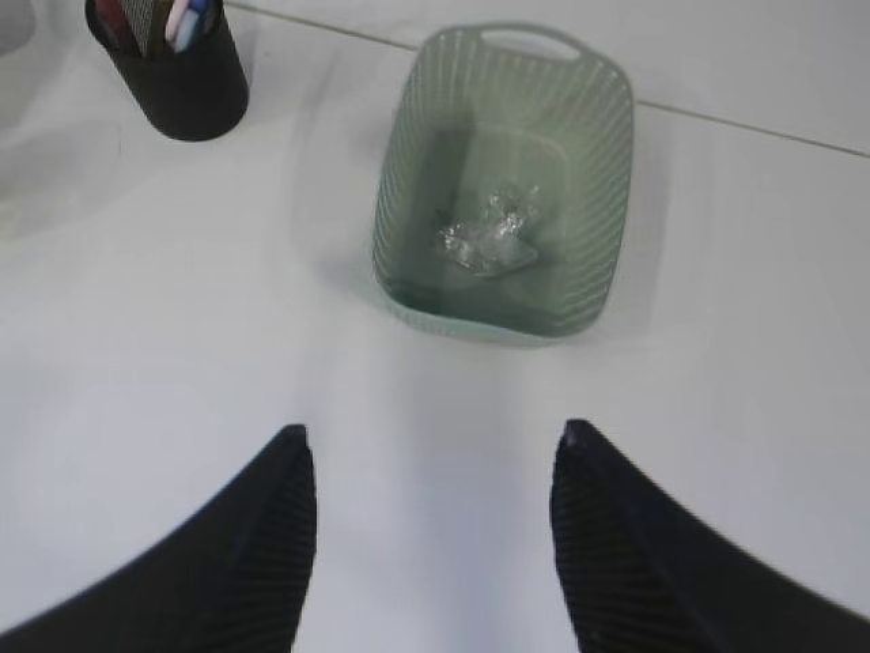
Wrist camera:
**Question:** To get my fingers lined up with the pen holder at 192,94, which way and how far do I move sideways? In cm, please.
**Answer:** left by 15.5

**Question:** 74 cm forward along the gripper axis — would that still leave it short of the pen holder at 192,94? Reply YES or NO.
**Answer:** NO

